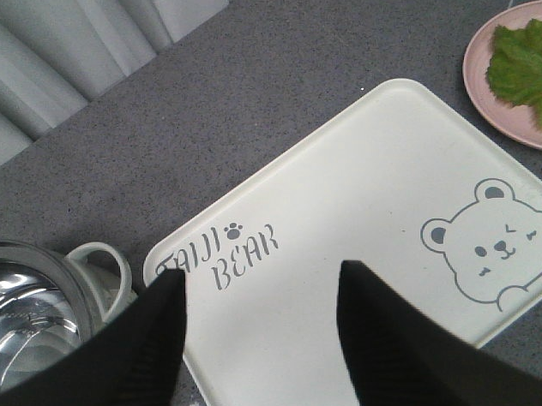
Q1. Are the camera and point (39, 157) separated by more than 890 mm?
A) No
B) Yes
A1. A

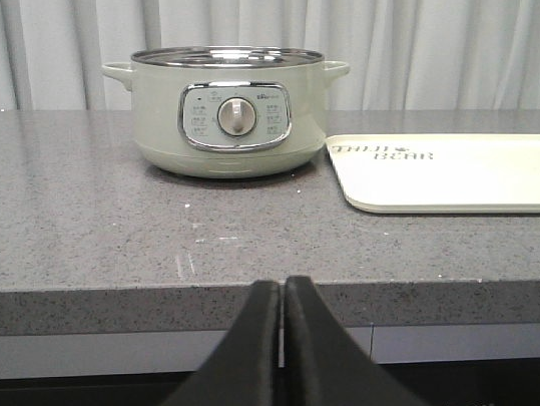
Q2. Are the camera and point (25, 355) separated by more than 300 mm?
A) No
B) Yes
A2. B

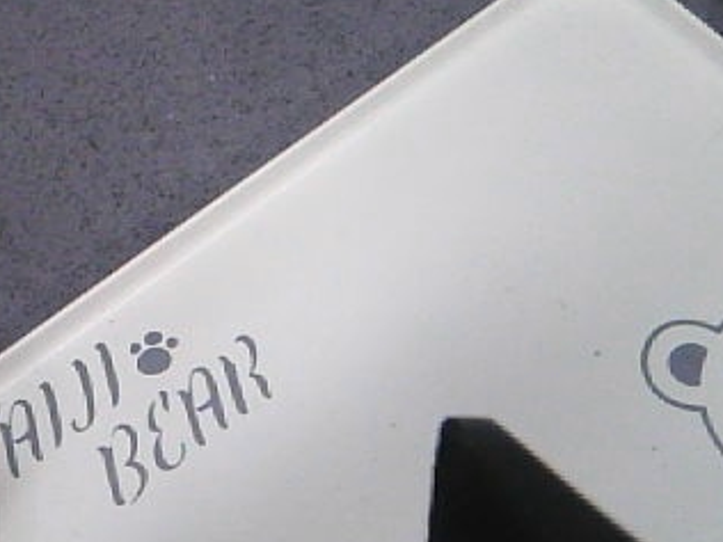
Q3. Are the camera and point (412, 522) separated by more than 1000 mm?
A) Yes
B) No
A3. B

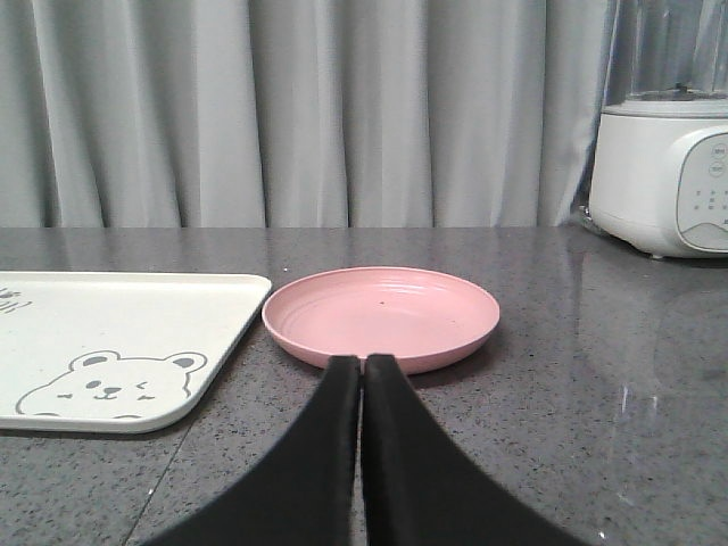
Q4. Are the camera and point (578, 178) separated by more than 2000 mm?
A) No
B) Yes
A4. A

